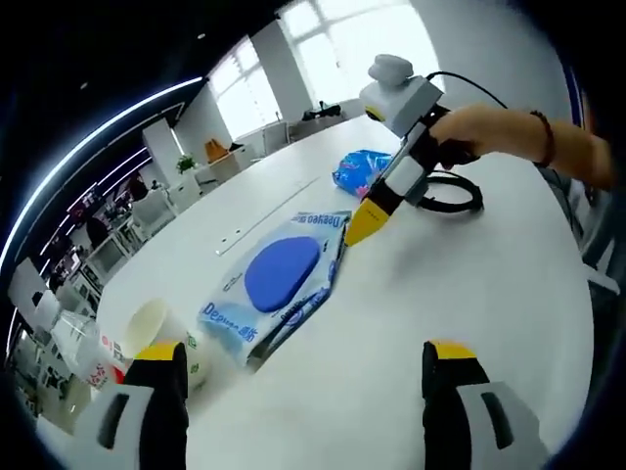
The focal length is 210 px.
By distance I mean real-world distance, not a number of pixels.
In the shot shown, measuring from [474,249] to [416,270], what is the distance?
3.32 inches

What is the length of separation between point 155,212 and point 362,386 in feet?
8.785

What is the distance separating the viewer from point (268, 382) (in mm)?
159

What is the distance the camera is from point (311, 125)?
213.9cm

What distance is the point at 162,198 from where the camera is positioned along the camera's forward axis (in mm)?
1944

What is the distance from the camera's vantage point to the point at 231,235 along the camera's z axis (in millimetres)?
413

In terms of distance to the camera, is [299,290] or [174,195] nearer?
[299,290]

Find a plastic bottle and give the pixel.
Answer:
[84, 352]

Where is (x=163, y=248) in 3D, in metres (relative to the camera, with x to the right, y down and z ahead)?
(-0.459, 0.000, 0.537)

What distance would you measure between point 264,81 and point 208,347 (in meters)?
3.740

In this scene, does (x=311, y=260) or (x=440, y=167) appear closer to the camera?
(x=311, y=260)

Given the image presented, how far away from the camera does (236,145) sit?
304.5 centimetres

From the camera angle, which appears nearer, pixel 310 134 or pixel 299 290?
pixel 299 290

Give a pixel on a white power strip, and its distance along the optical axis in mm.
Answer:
(264, 216), 423 mm

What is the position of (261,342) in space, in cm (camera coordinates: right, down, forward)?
(-4.8, 9.3, 18.8)

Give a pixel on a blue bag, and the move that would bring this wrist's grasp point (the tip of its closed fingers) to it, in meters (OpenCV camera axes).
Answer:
(357, 171), offset (0.090, -0.190, 0.231)

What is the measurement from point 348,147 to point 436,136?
0.584 meters

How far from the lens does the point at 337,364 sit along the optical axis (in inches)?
6.12

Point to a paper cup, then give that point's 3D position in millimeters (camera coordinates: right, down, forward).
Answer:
(161, 334), at (-127, 74, 134)

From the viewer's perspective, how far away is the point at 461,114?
11.7 cm

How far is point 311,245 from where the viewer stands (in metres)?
0.266

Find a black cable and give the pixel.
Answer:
[455, 197]
